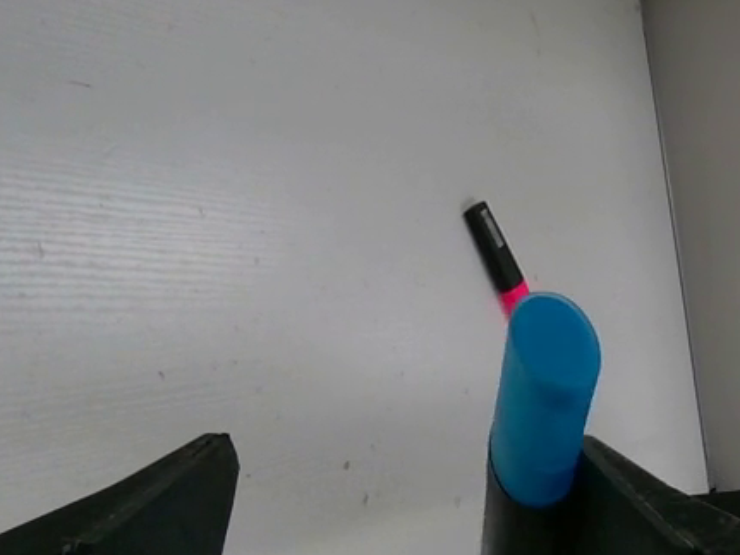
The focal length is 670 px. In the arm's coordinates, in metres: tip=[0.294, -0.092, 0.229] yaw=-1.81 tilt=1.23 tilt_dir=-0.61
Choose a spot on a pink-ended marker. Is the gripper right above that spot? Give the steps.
Pink-ended marker: pixel (493, 248)
Where the gripper would land: (62, 473)
Gap right in the image ≈ 0.300 m
Gap up in the image ≈ 0.183 m
Image right, in the arm's axes = (cos(yaw), sin(yaw)) = (cos(-1.81), sin(-1.81)) = (-0.237, -0.972)
Image up, in the arm's axes = (-sin(yaw), cos(yaw)) = (0.972, -0.237)
Move = gap right × image right + gap up × image up = 0.300 × (-0.237, -0.972) + 0.183 × (0.972, -0.237) = (0.107, -0.335) m
Goal = tip + move = (0.294, -0.092) + (0.107, -0.335) = (0.401, -0.427) m
Length of the move = √(0.107² + (-0.335)²) = 0.352 m
Lined up (within 0.02 m)? 0.352 ≥ 0.02, so no
